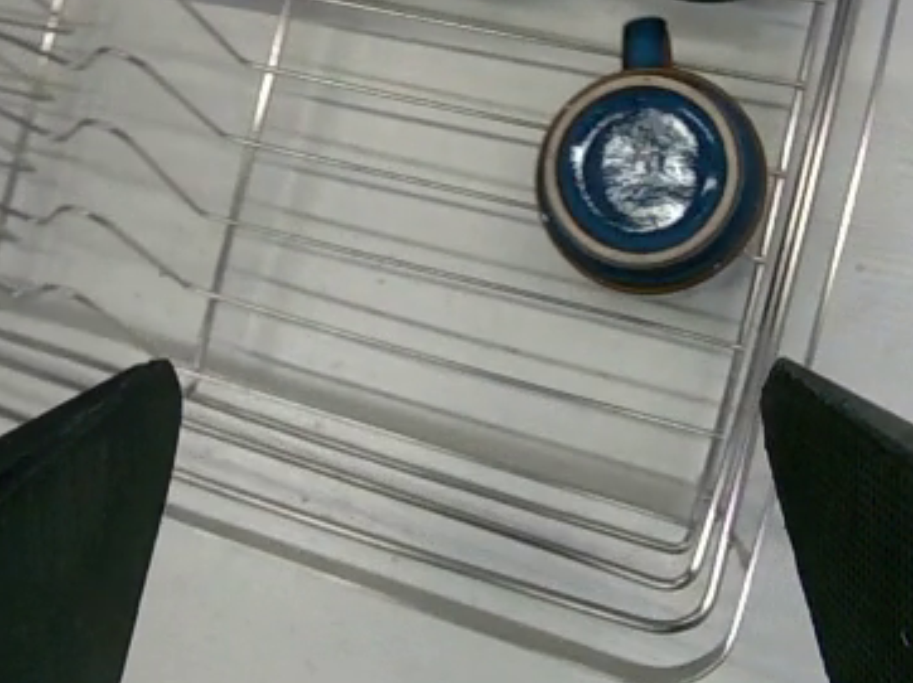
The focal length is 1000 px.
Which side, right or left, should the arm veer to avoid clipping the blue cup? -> left
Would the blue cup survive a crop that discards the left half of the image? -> yes
